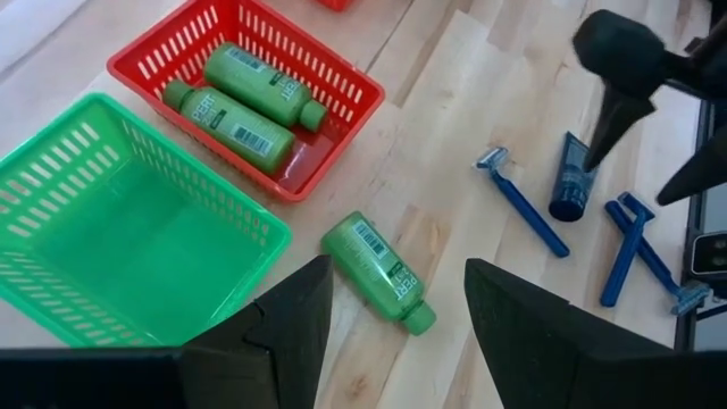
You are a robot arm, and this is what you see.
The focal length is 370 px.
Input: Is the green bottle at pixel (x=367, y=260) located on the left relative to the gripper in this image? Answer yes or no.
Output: Yes.
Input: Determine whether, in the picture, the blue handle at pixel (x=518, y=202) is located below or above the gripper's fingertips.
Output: The blue handle at pixel (x=518, y=202) appears above the gripper's fingertips in the picture.
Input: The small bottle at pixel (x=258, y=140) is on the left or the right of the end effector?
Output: Easy: left.
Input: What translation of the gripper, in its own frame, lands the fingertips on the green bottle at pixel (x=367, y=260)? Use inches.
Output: In the end effector's own frame, reaching the green bottle at pixel (x=367, y=260) takes a move of 0.4 in left, 2.6 in down and 5.2 in forward.
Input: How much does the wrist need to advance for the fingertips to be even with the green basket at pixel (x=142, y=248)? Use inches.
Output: Around 5.0 in to go.
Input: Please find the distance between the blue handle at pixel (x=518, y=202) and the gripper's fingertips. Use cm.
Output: Close to 25.2 cm.
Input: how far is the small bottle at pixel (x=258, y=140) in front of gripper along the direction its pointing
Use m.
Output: About 0.169 m, forward only.
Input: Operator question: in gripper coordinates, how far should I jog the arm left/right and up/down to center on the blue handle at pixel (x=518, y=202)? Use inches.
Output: Aligning the claw with the blue handle at pixel (x=518, y=202) in the gripper's frame takes 4.9 in right and 2.0 in down.
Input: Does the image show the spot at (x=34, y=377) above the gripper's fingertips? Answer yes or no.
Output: No.
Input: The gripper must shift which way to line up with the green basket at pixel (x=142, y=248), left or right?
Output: Left.
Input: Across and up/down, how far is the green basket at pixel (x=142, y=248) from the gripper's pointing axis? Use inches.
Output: It's 6.4 in left and 2.2 in down in the gripper's frame.
